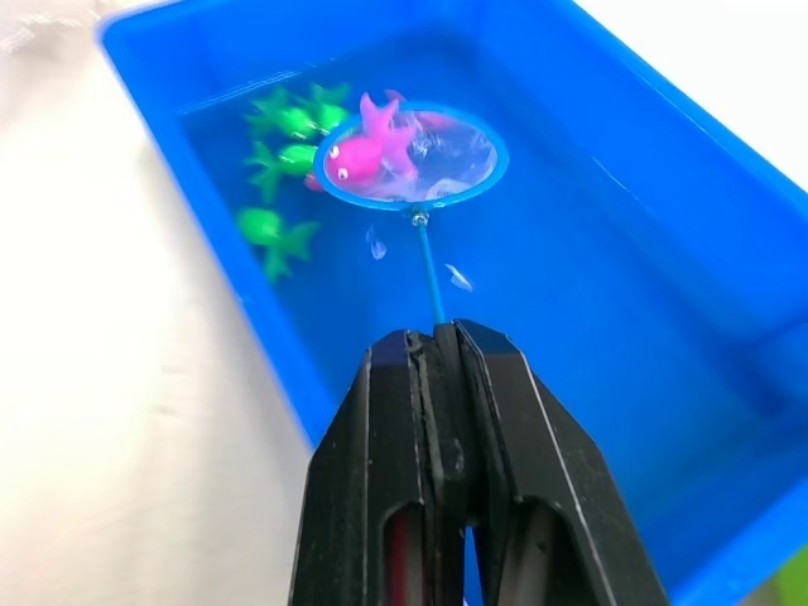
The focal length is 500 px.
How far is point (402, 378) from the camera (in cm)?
7.0
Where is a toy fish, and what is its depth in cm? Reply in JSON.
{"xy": [293, 120], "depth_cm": 25.6}
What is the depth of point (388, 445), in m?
0.060
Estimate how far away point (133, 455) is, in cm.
21.3
